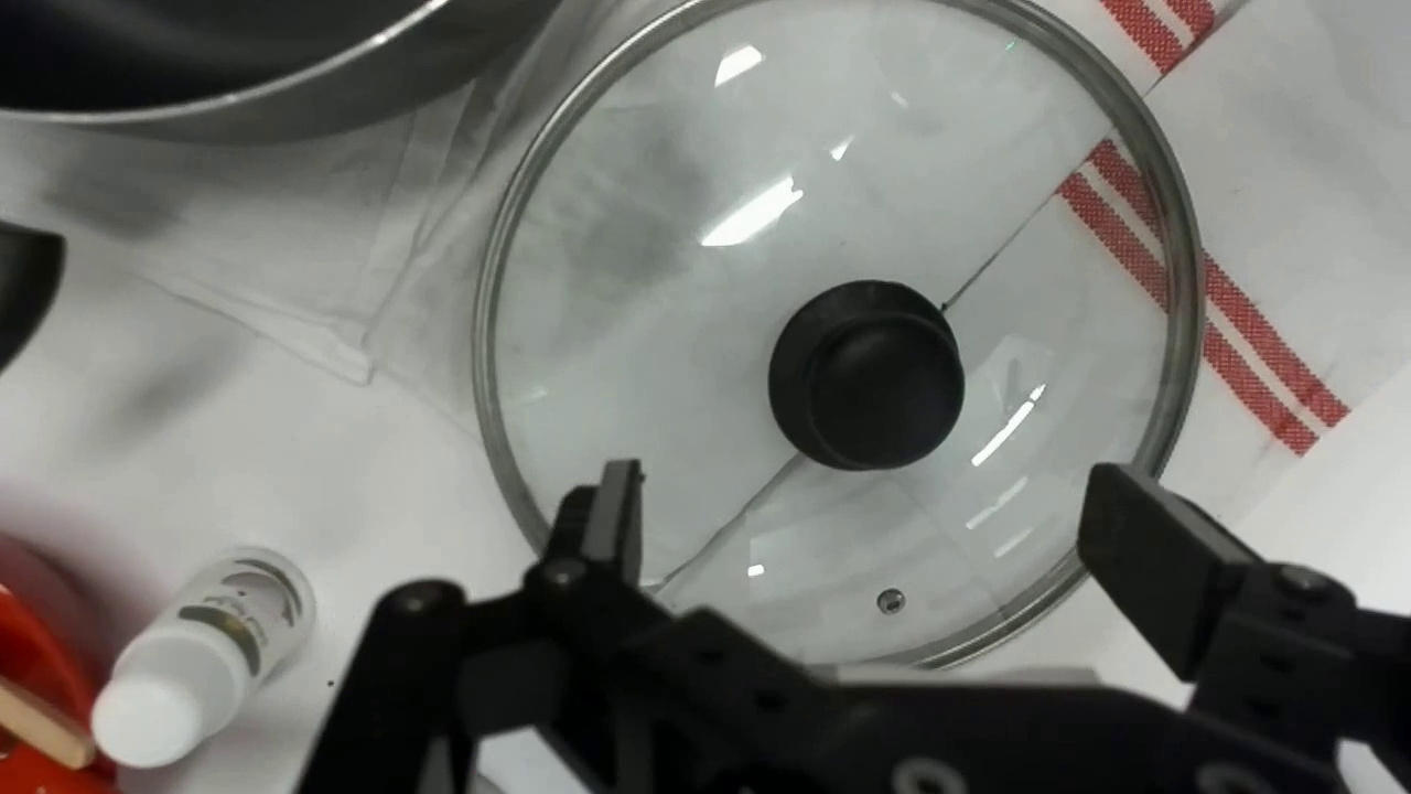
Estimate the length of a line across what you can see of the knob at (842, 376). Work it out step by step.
Real size ≈ 6.3 cm
Edges: (768, 381), (963, 369)
Apparent size = √((963 − 768)² + (381 − 369)²) = 195 px
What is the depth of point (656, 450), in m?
0.292
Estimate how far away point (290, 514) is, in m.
0.290
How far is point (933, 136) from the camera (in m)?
0.273
